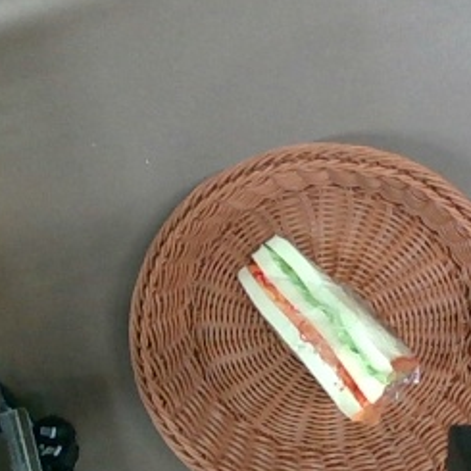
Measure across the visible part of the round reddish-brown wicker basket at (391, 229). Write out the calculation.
Real span ≈ 28.9 cm
Opposite edges: (191, 468), (463, 196)
Span in pixels = √((463 - 191)² + (468 - 196)²) = 385 px
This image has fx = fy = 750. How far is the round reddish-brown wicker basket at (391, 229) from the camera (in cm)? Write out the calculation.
Distance from the camera = focal length × real span / span in pixels = 750 × 28.9 / 385 = 56.3 cm
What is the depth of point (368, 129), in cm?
57.4
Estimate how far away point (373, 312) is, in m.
0.572
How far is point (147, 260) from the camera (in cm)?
53.6
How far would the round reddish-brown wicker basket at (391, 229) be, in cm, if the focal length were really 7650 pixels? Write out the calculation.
Distance from the camera = focal length × real span / span in pixels = 7650 × 28.9 / 385 = 574.2 cm
